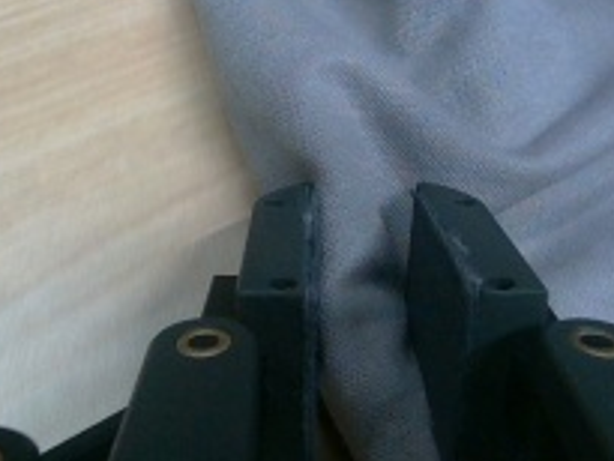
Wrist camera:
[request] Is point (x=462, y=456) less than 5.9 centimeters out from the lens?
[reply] Nope.
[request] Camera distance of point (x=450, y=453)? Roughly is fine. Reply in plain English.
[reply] Its depth is about 8 centimeters.
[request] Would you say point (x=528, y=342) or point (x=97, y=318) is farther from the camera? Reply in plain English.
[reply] My answer is point (x=97, y=318).
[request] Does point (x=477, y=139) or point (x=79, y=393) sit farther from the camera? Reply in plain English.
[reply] Point (x=477, y=139).
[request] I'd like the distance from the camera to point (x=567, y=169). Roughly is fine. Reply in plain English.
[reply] That's 12 centimeters.
